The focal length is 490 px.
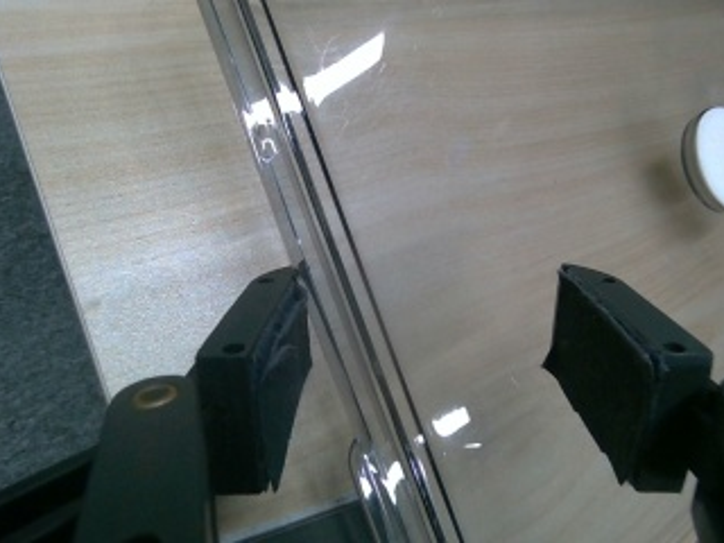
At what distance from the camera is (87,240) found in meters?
0.097

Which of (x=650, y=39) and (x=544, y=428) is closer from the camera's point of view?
(x=544, y=428)

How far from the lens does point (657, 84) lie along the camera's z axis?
18.8 cm

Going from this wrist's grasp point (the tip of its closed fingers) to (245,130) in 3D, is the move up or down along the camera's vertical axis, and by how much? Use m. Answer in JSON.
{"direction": "up", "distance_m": 0.040}

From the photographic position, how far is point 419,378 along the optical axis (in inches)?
4.43

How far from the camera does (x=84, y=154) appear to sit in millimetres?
102

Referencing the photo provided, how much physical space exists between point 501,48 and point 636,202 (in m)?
0.069

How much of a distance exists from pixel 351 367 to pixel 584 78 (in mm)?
138

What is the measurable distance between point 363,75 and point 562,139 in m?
0.069

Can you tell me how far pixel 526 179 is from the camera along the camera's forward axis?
145 millimetres

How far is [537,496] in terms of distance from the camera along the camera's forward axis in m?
0.113

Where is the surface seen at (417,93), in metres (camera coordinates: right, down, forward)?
(0.016, -0.051, 0.140)

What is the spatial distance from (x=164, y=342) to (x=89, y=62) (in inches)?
2.52

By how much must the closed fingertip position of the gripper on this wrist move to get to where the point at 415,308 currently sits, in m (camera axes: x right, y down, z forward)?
(-0.003, 0.003, 0.006)

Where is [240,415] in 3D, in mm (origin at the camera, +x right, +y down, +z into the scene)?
(-16, 19, 65)

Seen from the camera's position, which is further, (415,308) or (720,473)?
(415,308)

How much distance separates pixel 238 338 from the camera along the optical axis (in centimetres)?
6.8

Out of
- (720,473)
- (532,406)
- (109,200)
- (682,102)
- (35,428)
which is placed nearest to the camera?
(720,473)

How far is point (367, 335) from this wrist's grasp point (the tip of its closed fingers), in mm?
16

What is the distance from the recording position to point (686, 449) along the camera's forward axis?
63 millimetres

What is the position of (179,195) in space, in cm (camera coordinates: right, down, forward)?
(-3.9, -1.6, 10.6)

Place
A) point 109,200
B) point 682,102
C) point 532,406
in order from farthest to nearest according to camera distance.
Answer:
point 682,102 → point 532,406 → point 109,200

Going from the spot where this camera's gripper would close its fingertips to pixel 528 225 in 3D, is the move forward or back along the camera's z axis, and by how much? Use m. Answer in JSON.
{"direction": "forward", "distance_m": 0.027}

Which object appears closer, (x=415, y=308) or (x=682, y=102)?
(x=415, y=308)

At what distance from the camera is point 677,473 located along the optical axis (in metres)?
0.064

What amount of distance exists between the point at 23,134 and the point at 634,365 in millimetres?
117

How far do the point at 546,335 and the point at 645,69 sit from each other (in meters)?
0.131
